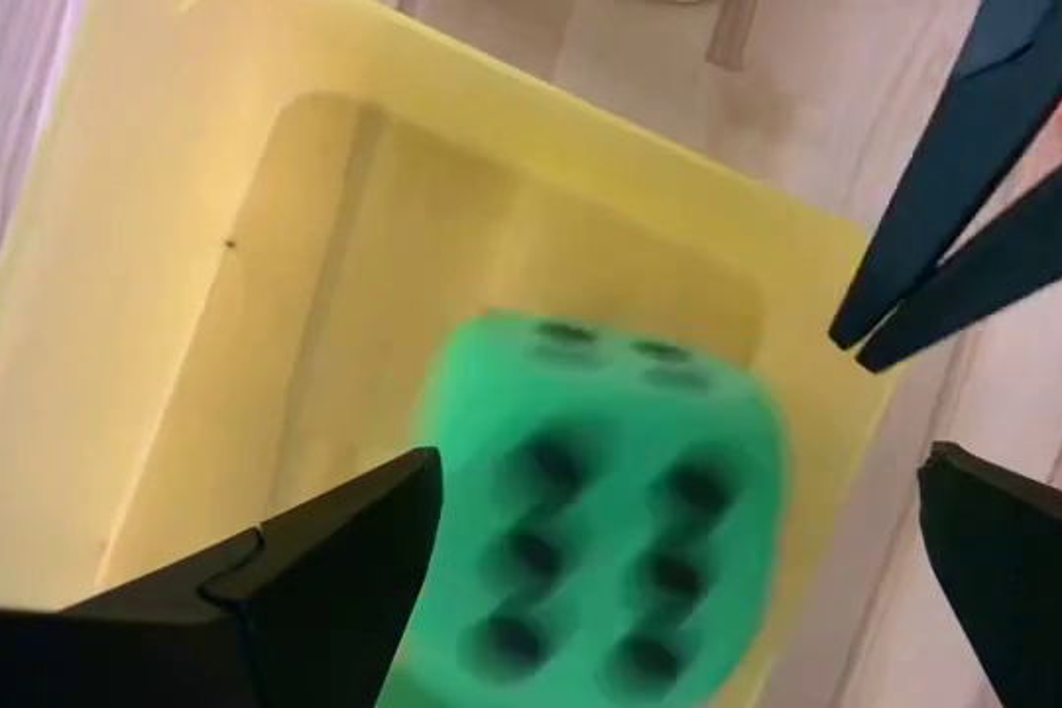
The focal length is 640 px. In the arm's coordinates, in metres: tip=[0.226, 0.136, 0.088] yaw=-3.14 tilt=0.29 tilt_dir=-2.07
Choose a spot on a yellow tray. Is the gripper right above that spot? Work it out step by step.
Yellow tray: at (219, 295)
Going straight down, the gripper lands at: (654, 443)
Gap right in the image: about -0.116 m
Gap up in the image: about 0.030 m
Image right, in the arm's axes = (cos(yaw), sin(yaw)) = (cos(-3.14), sin(-3.14)) = (-1.000, -0.002)
Image up, in the arm's axes = (-sin(yaw), cos(yaw)) = (0.002, -1.000)
Move = gap right * image right + gap up * image up = -0.116 * (-1.000, -0.002) + 0.030 * (0.002, -1.000) = (0.116, -0.030) m
Target = tip + move = (0.226, 0.136) + (0.116, -0.030) = (0.342, 0.106) m
Distance to move = sqrt(0.116^2 + (-0.030)^2) = 0.120 m
Lined up (within 0.02 m)? 0.120 >= 0.02, so no
